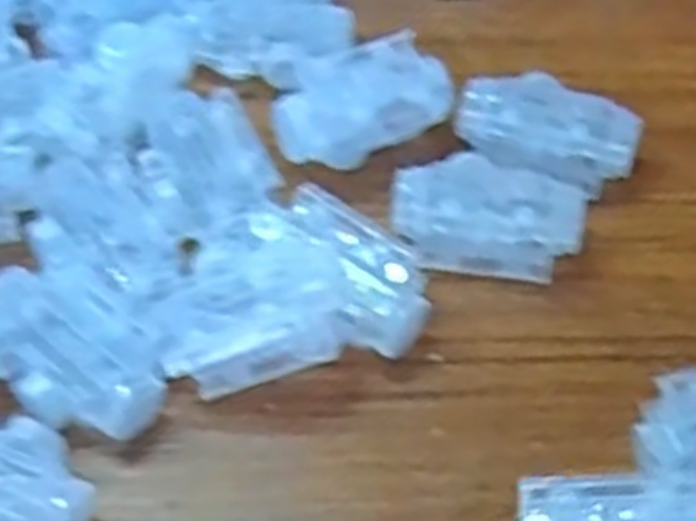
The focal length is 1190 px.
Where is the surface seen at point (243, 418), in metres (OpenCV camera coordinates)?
(-0.036, 0.055, 0.410)

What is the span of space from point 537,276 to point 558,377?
4.3cm

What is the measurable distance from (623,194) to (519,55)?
0.286 feet

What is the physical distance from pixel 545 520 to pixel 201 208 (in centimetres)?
17.7

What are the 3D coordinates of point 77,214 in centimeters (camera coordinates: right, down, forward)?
(-9.7, -1.6, 42.8)

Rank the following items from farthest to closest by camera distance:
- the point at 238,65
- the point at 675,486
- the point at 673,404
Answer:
the point at 238,65 → the point at 673,404 → the point at 675,486

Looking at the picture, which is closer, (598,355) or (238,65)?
(598,355)

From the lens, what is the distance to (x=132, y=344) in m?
0.395

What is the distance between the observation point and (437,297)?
439mm

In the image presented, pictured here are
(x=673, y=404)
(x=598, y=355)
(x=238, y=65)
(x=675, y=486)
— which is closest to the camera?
(x=675, y=486)

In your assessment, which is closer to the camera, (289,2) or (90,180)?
(90,180)

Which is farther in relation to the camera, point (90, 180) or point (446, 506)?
point (90, 180)

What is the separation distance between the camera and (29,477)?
36.3 centimetres

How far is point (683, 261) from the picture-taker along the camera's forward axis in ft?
1.480

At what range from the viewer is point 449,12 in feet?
1.759

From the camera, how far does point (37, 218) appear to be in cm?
43.5

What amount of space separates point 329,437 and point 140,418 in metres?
0.063

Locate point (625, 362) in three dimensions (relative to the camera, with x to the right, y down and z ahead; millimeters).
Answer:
(100, 37, 425)

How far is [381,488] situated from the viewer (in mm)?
389

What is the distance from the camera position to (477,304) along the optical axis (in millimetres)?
437

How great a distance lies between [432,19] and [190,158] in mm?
149

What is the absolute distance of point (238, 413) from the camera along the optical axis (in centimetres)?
41.2
